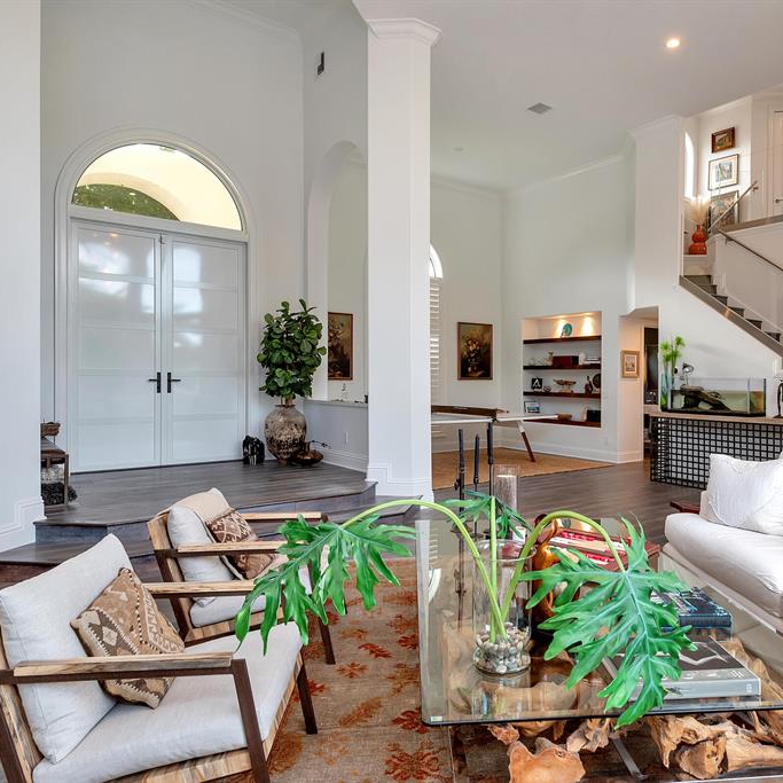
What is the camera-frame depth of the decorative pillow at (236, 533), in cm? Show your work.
Edges: (218, 516), (262, 572)
Actual span parallel to the image plane ~ 35.7 cm
Span in the image = sqrt((262 - 218)**2 + (572 - 516)**2) = 71 px
Focal length ~ 620 px
Depth = focal length * actual span / span in the image = 620 * 35.7 / 71 = 311.7 cm
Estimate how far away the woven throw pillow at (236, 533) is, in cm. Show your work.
Edges: (217, 516), (262, 572)
Actual span parallel to the image plane ~ 35.8 cm
Span in the image = sqrt((262 - 217)**2 + (572 - 516)**2) = 72 px
Depth = focal length * actual span / span in the image = 620 * 35.8 / 72 = 308.3 cm
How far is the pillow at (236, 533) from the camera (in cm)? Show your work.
Edges: (218, 516), (262, 572)
Actual span parallel to the image plane ~ 35.8 cm
Span in the image = sqrt((262 - 218)**2 + (572 - 516)**2) = 71 px
Depth = focal length * actual span / span in the image = 620 * 35.8 / 71 = 312.6 cm
